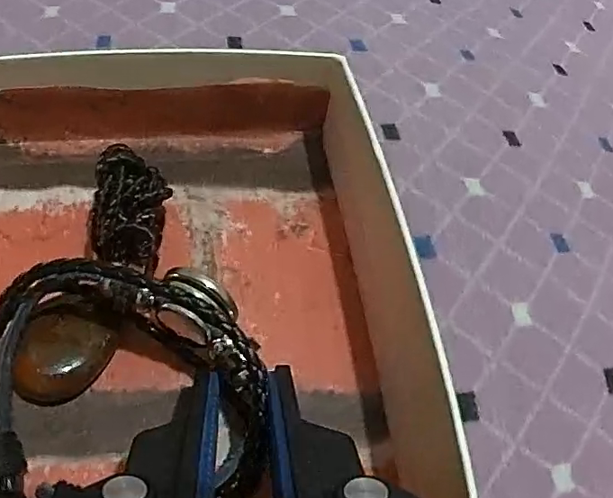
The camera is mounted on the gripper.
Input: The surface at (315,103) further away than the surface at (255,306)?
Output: yep
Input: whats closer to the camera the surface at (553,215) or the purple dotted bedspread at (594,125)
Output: the surface at (553,215)
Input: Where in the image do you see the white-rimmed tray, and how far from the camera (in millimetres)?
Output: (379,178), 140 millimeters
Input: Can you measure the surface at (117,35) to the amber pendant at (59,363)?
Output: 143 millimeters
